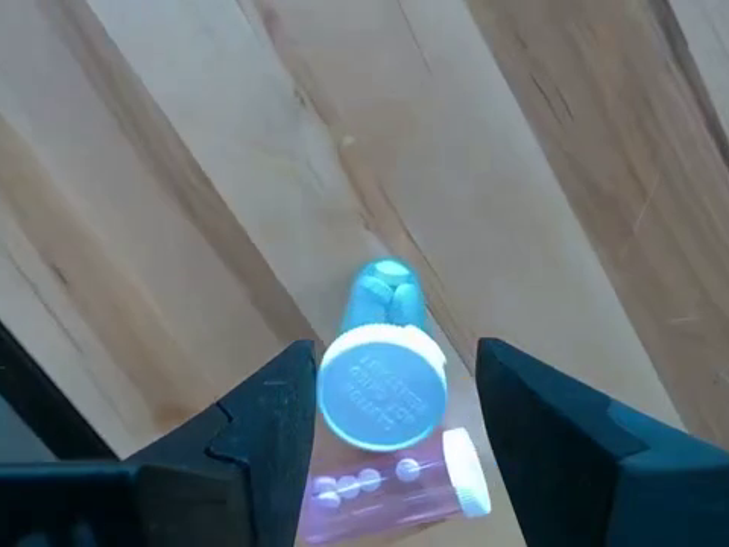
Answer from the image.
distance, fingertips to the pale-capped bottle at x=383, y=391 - 0.012m.
